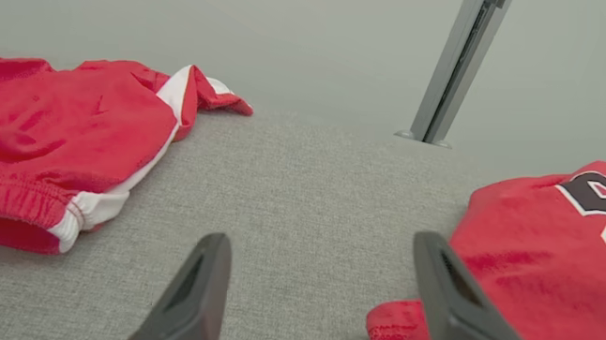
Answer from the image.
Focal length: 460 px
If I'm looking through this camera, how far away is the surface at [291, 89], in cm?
Approx. 80.1 centimeters.

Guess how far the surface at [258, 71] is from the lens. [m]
Approx. 0.790 meters.

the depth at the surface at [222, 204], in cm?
Approx. 28.0 centimeters.

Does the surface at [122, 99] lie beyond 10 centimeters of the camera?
Yes.

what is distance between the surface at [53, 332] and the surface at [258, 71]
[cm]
Approx. 64.8 centimeters.

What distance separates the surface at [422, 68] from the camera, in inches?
Approx. 30.2 inches.

